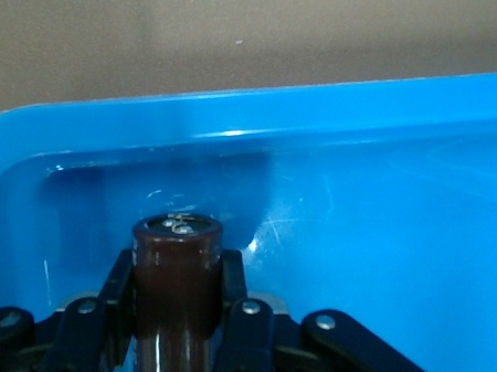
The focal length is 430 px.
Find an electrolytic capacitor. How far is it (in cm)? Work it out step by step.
Location: (177, 285)
Edge pixels: (134, 301), (221, 301)
Size in pixels = 221 - 134 = 87 px
Real size ≈ 2.7 cm
Distance = focal length × real size / size in pixels = 430 × 2.7 / 87 = 13.3 cm
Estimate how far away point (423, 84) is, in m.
0.128
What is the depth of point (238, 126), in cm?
12.3
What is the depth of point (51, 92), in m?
0.148
